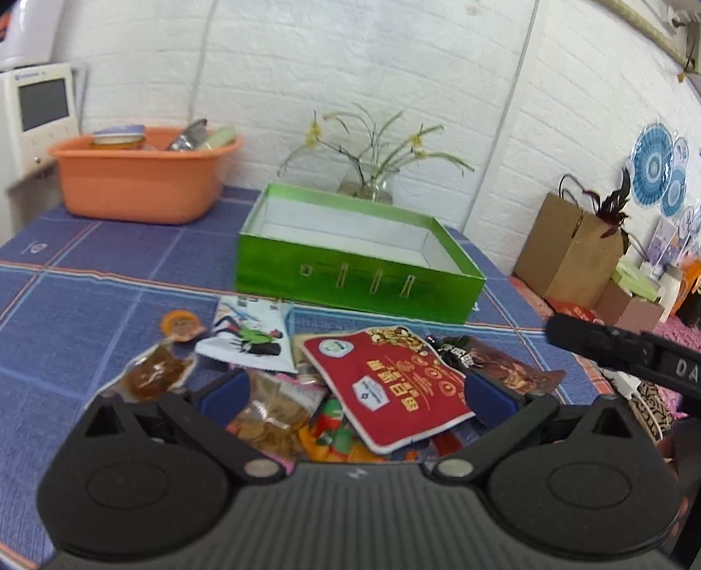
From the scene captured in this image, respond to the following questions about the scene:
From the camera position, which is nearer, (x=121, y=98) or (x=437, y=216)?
(x=121, y=98)

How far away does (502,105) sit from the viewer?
622 mm

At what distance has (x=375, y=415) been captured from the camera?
20.7cm

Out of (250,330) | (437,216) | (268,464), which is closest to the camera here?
(268,464)

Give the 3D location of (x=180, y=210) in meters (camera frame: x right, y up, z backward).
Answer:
(-0.248, 0.109, -0.428)

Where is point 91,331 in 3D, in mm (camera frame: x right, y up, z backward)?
(-243, -41, -235)

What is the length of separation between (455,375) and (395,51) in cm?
61.9

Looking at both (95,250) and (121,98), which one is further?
(121,98)

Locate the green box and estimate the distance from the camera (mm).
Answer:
[359, 259], 338 mm

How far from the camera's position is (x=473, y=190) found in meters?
0.735

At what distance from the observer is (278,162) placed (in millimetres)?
648

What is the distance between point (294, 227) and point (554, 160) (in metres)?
0.692

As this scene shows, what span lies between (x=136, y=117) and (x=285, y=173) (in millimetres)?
371

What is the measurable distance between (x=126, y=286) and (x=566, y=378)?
54.6 centimetres

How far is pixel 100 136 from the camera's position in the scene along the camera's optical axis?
0.387 meters

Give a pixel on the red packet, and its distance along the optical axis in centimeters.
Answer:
[390, 387], 22.7 centimeters

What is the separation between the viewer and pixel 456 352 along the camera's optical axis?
302 mm

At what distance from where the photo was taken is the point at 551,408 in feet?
0.248

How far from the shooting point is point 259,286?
1.136 feet
